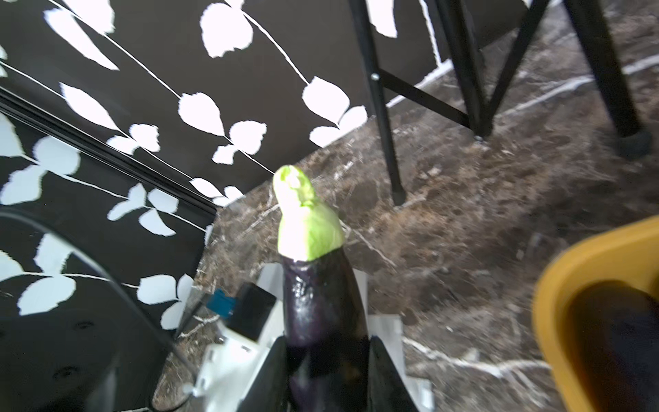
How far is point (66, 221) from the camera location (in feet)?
1.695

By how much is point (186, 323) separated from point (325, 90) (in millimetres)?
584

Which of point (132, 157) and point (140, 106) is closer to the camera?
point (140, 106)

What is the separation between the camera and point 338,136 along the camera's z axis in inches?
20.00

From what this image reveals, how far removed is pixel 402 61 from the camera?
0.375 metres

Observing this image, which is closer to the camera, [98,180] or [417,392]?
[417,392]

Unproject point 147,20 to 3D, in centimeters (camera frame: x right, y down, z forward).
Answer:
(-28.1, -28.2, 36.4)

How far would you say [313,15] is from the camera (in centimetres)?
34.3

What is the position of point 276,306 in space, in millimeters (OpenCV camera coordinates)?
(-37, 65, 170)

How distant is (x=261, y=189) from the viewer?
60.9 centimetres

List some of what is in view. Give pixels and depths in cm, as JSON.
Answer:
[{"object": "eggplant", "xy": [323, 306], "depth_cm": 7.3}]

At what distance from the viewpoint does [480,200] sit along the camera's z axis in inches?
9.77

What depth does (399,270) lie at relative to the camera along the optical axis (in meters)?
0.272

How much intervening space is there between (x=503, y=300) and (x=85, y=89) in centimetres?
75.5

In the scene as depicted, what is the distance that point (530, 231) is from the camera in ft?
0.685

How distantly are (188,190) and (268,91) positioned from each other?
447mm

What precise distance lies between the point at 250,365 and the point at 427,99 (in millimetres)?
268

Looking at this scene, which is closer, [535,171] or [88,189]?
[535,171]
